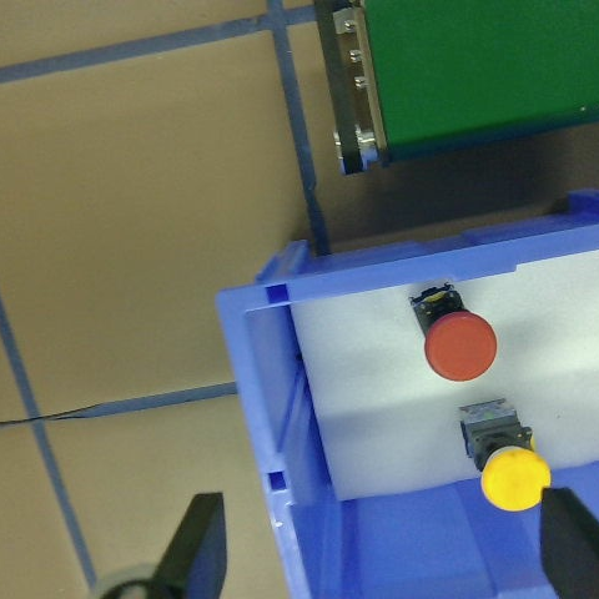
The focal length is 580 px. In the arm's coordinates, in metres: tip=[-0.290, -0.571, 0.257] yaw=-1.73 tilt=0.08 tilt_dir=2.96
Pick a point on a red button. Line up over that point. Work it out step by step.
Red button: pixel (461, 342)
Going straight down, the gripper lands at: (356, 321)
Gap right in the picture ≈ 0.054 m
Gap up in the picture ≈ 0.006 m, ignoring height (the point only appears below the landing spot because of the viewpoint)
Picture right, in the arm's axes = (cos(yaw), sin(yaw)) = (cos(-1.73), sin(-1.73)) = (-0.159, -0.987)
Picture up, in the arm's axes = (-sin(yaw), cos(yaw)) = (0.987, -0.159)
Move = gap right × picture right + gap up × picture up = 0.054 × (-0.159, -0.987) + 0.006 × (0.987, -0.159) = (-0.003, -0.054) m
Target = tip + move = (-0.290, -0.571) + (-0.003, -0.054) = (-0.293, -0.625) m
Distance to move = √((-0.003)² + (-0.054)²) = 0.054 m
Already lined up (within 0.02 m)? 0.054 ≥ 0.02, so no
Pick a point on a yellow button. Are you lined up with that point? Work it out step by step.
Yellow button: pixel (516, 474)
Going straight down, the gripper lands at: (356, 321)
Gap right in the picture ≈ 0.087 m
Gap up in the picture ≈ -0.072 m
Picture right, in the arm's axes = (cos(yaw), sin(yaw)) = (cos(-1.73), sin(-1.73)) = (-0.159, -0.987)
Picture up, in the arm's axes = (-sin(yaw), cos(yaw)) = (0.987, -0.159)
Move = gap right × picture right + gap up × picture up = 0.087 × (-0.159, -0.987) + (-0.072) × (0.987, -0.159) = (-0.085, -0.074) m
Target = tip + move = (-0.290, -0.571) + (-0.085, -0.074) = (-0.375, -0.645) m
Distance to move = √((-0.085)² + (-0.074)²) = 0.113 m
Lined up (within 0.02 m)? 0.113 ≥ 0.02, so no
